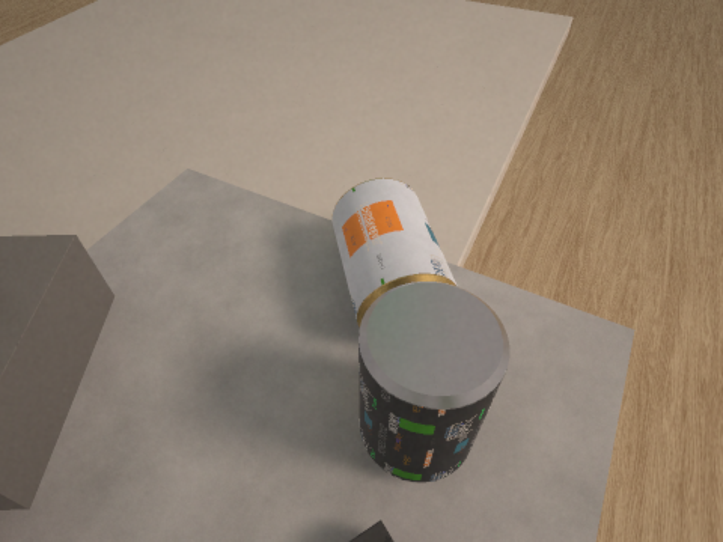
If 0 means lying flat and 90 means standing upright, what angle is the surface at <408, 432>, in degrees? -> About 90°.
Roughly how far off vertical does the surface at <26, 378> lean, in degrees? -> About 0°.
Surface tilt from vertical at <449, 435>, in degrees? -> About 0°.
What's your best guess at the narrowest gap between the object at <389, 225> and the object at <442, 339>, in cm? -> About 3 cm.
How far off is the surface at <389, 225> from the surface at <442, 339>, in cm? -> About 13 cm.
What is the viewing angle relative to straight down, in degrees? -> About 41°.
